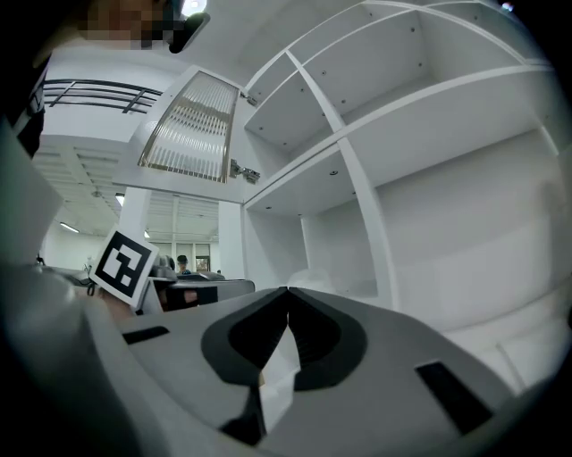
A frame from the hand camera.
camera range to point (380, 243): 13 cm
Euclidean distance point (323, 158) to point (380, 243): 14 cm
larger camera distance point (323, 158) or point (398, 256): point (398, 256)
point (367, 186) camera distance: 15 cm
